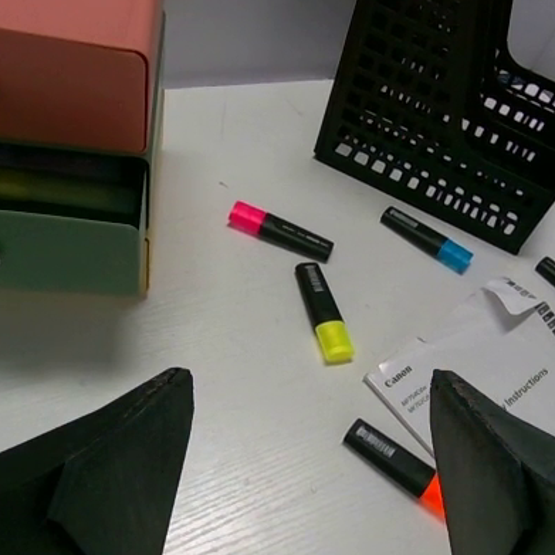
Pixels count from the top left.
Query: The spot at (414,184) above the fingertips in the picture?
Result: yes
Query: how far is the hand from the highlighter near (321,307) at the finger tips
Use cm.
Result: 35.0 cm
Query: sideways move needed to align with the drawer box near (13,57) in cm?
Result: 16.7 cm to the left
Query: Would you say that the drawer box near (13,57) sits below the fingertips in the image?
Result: no
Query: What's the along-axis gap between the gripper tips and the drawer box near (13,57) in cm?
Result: 21.6 cm
